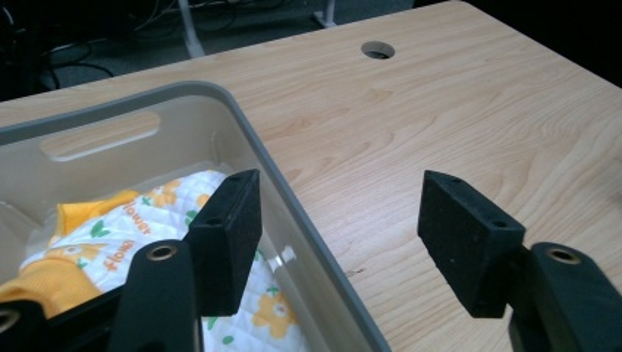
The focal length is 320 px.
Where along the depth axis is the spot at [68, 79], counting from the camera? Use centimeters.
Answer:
138.7 cm.
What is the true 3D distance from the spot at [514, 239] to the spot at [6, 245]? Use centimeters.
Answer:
31.2 cm.
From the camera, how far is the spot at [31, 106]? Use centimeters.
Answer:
35.0 cm.
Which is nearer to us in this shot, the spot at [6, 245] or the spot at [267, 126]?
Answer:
The spot at [6, 245].
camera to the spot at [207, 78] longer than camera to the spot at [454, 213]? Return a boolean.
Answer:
True
